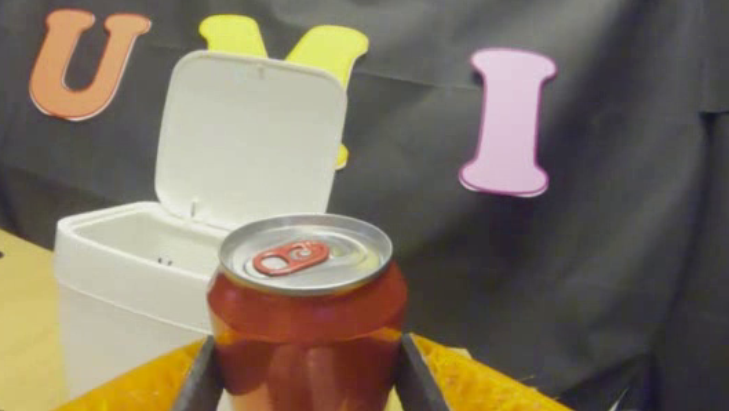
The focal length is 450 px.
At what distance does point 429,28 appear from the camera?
785 millimetres

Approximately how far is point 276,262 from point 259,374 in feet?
0.12

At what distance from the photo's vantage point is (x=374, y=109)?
2.655 ft

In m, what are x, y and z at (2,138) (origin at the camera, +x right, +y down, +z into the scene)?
(-0.900, -0.155, 0.812)

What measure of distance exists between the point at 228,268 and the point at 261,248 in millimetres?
14

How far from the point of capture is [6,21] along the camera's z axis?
0.78 m

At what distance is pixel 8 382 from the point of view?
385 millimetres

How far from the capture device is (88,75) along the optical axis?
813 mm

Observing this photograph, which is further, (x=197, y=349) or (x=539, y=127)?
(x=539, y=127)

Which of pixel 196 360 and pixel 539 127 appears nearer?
pixel 196 360

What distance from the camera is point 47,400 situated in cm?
39.3

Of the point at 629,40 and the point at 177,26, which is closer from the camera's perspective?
the point at 629,40

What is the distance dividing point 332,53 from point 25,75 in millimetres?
778

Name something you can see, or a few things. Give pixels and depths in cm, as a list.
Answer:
- bin (126, 297): 27.4 cm
- pop can (305, 362): 11.0 cm

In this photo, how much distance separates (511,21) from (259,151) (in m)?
0.61

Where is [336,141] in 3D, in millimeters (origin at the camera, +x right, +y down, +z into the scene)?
(-28, -74, 448)

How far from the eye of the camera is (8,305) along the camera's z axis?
55.9cm

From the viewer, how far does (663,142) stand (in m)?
0.73
